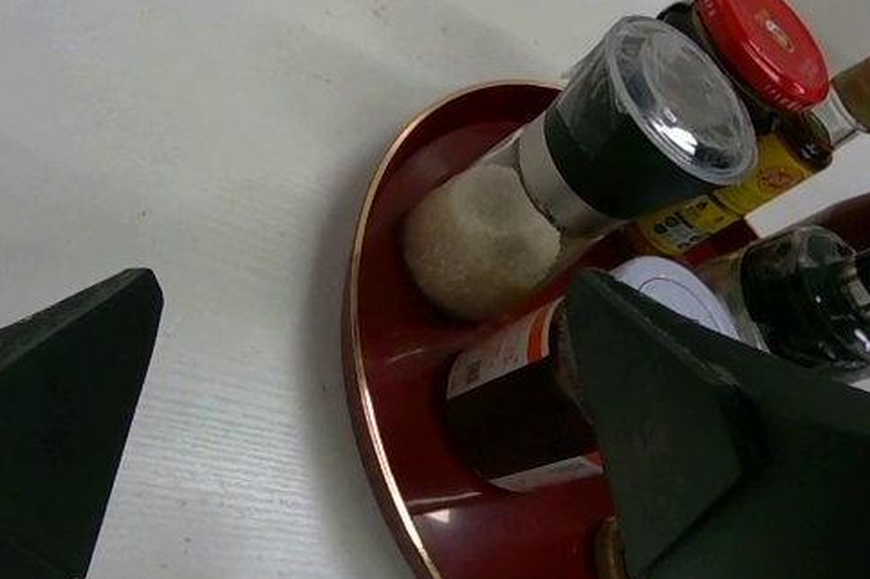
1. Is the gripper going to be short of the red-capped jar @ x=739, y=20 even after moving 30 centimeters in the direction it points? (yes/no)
No.
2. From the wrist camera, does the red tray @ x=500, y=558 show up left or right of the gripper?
Right.
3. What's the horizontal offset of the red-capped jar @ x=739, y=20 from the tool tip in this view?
Right by 13.6 centimeters.
